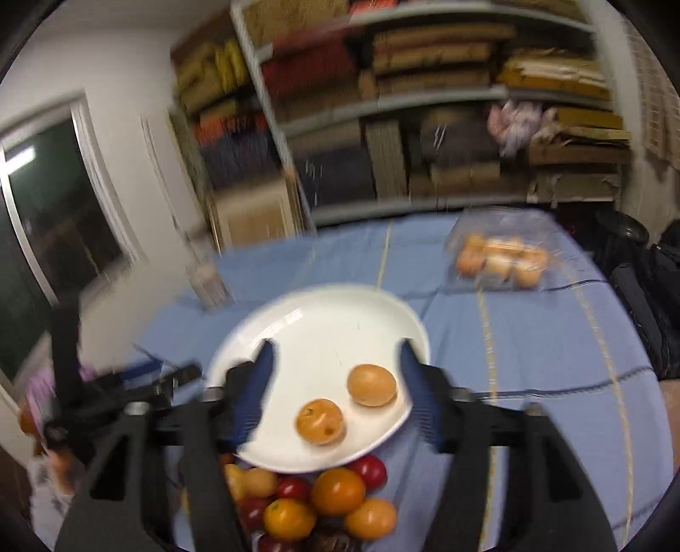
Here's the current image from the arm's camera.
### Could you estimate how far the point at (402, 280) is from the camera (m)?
0.390 metres.

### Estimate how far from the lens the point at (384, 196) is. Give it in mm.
1289 millimetres.

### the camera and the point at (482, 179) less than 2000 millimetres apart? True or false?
True.

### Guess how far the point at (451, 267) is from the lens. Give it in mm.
380 millimetres.

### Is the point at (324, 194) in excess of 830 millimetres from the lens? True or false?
True.

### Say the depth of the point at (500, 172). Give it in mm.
984 millimetres.

